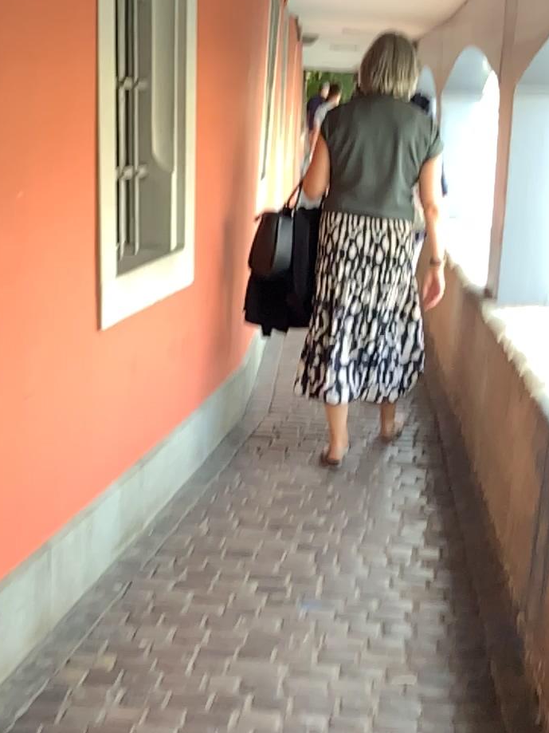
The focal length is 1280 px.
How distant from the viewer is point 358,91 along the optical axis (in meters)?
4.92

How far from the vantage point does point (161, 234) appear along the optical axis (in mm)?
4346

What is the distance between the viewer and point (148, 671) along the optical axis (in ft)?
10.6

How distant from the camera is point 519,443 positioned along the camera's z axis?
3785 mm

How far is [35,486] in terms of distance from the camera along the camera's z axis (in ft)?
10.9

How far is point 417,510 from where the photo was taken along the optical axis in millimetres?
4597

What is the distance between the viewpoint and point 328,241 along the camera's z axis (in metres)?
4.95

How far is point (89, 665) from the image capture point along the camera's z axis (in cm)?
324

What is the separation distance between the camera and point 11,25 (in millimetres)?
2936
